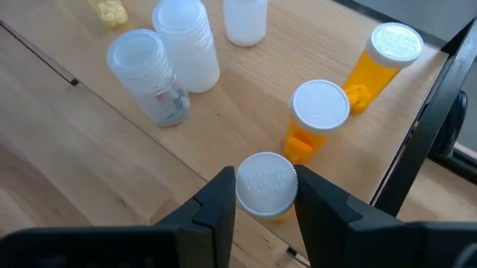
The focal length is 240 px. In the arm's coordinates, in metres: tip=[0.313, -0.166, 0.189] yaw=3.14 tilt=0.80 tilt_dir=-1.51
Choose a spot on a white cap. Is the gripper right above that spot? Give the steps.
White cap: at (266, 183)
Going straight down, the gripper lands at: (266, 175)
Gap right in the picture ≈ -0.001 m
Gap up in the picture ≈ -0.007 m
Picture right, in the arm's axes = (cos(yaw), sin(yaw)) = (cos(3.14), sin(3.14)) = (-1.000, 0.002)
Picture up, in the arm's axes = (-sin(yaw), cos(yaw)) = (-0.002, -1.000)
Move = gap right * picture right + gap up * picture up = -0.001 * (-1.000, 0.002) + (-0.007) * (-0.002, -1.000) = (0.001, 0.007) m
New position = tip + move = (0.313, -0.166) + (0.001, 0.007) = (0.314, -0.159) m
Distance to move = sqrt(0.001^2 + 0.007^2) = 0.007 m
Lined up (within 0.02 m)? 0.007 < 0.02, so yes
